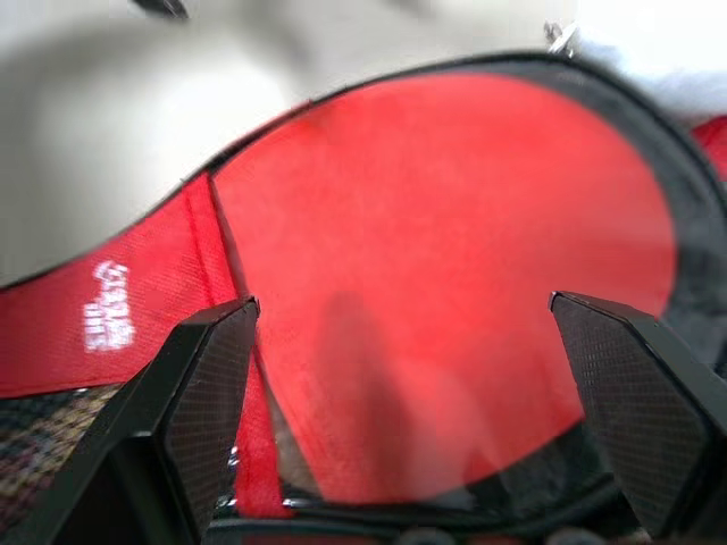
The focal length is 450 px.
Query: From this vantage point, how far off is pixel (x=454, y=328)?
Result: 13.0 cm.
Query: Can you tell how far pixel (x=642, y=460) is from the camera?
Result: 7.1 cm.
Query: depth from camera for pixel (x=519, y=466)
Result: 11.1 cm.
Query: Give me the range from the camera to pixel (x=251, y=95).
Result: 22.3 cm.
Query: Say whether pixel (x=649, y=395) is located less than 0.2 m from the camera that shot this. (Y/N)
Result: Y.
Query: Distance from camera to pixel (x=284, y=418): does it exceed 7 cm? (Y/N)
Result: Y.
